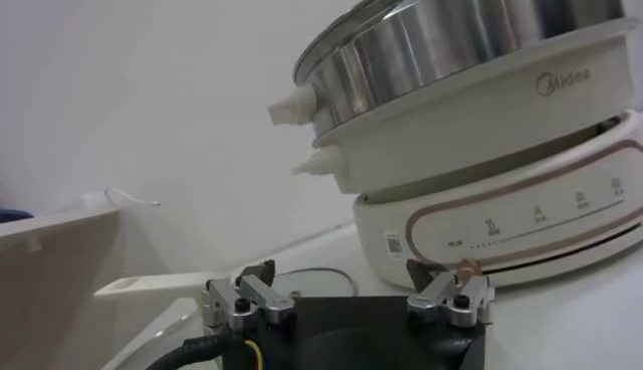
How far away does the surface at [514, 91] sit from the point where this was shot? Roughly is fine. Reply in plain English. The surface at [514, 91] lies at roughly 8 inches from the camera.
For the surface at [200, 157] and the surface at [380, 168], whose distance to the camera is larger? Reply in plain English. Of the pair the surface at [200, 157] and the surface at [380, 168], the one farther out is the surface at [200, 157].
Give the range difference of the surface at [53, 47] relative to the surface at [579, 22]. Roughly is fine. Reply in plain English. The depth of the surface at [53, 47] minus the depth of the surface at [579, 22] comes out to 19 inches.
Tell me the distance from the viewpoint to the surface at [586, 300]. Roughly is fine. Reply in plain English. The estimated depth of the surface at [586, 300] from the camera is 8 inches.
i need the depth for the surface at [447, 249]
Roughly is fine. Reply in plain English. The surface at [447, 249] has a depth from the camera of 9 inches.
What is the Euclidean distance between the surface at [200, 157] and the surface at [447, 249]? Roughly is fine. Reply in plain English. The distance separating the surface at [200, 157] and the surface at [447, 249] is roughly 23 inches.
